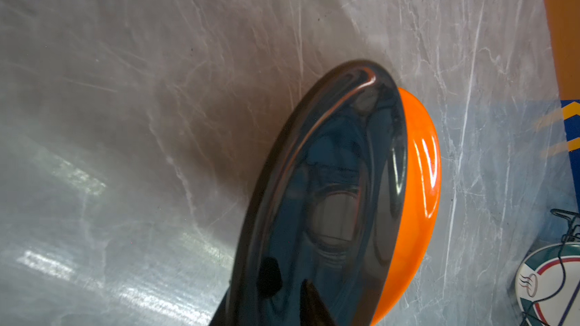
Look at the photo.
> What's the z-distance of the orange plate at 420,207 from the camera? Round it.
8 inches
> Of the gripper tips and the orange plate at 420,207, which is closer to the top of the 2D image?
the orange plate at 420,207
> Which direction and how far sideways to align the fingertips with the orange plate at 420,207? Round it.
5 inches to the right
